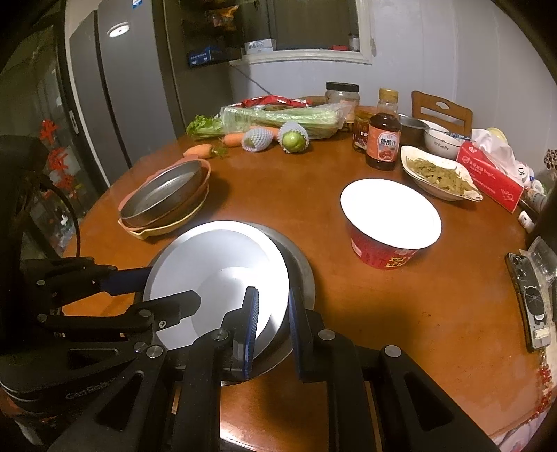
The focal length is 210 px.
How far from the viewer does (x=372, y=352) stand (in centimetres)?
7.2

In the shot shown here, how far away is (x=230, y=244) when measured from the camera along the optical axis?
0.163 meters

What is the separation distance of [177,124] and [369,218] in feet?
3.324

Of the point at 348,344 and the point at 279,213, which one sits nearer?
the point at 348,344

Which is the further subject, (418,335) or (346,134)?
(346,134)

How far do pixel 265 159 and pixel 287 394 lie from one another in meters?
0.383

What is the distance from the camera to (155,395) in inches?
1.86

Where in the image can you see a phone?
(532, 299)

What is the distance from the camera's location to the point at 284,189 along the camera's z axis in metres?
0.318

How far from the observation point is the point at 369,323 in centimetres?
16.5

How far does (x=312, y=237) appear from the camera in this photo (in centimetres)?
24.4

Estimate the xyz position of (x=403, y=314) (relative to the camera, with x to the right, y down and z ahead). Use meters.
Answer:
(0.120, 0.071, 0.165)

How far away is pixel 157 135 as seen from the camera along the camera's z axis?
88.4 centimetres

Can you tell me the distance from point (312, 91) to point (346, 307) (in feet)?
4.625

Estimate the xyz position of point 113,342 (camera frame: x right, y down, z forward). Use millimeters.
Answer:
(-72, 46, 67)

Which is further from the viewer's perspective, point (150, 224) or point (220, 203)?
point (220, 203)

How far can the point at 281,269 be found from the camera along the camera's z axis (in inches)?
5.17

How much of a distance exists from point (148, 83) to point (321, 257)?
107.5 centimetres
